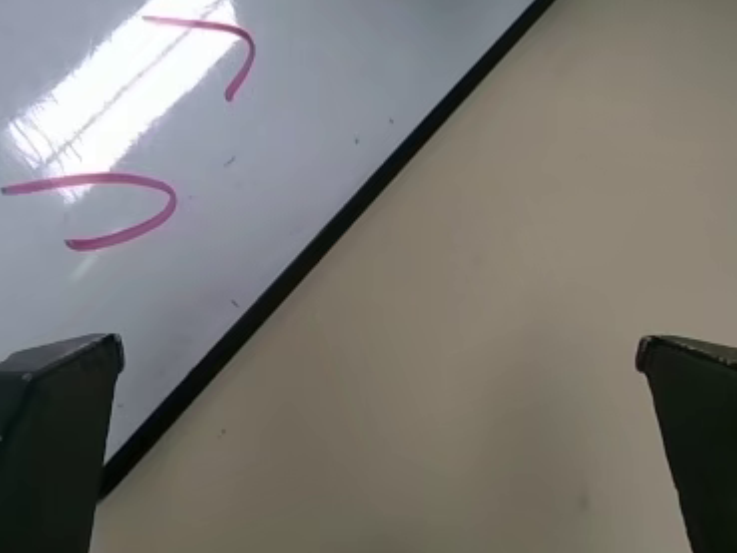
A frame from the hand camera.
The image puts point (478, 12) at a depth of 8.5 inches.
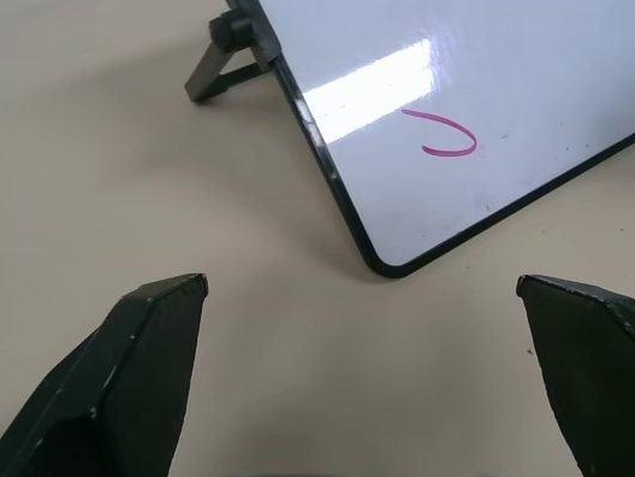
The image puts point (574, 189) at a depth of 7.6 inches.
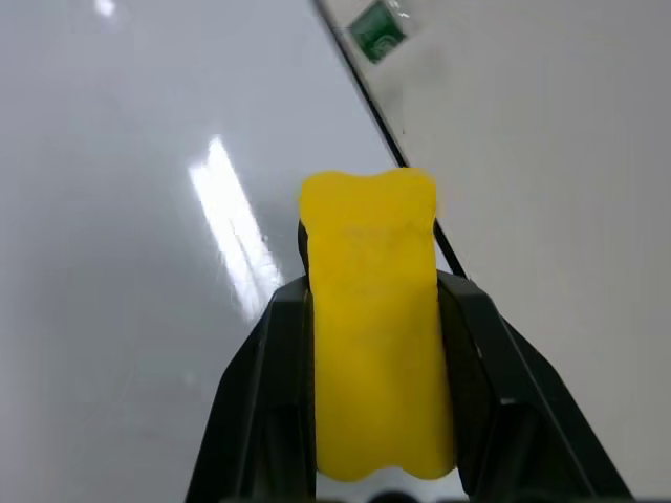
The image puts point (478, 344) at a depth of 2.7 inches.
